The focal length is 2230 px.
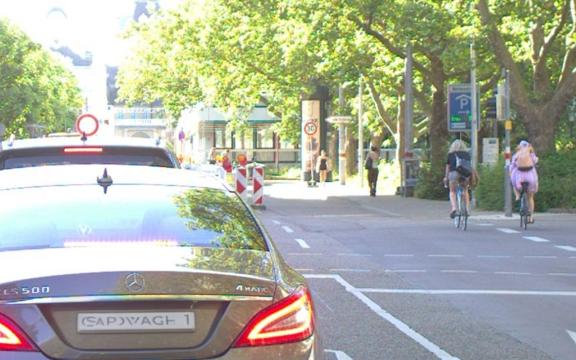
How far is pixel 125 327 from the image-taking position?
919 centimetres

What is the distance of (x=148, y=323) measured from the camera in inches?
364

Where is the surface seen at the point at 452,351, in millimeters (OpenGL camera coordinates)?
(1251, -1296, -16982)

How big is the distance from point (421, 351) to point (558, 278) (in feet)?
35.2

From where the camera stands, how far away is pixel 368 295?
23.3 m

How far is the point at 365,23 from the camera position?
77.8m

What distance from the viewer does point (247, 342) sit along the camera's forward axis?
9229mm

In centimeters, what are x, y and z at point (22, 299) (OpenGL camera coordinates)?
(-109, -49, -914)

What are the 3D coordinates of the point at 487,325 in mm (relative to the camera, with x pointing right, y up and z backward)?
(1768, -1279, -19893)

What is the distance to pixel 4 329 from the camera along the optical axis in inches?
351

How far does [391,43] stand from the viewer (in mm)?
75034

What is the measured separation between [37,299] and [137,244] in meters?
0.64

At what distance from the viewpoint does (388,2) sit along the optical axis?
69.7m

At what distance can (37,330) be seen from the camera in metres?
9.15
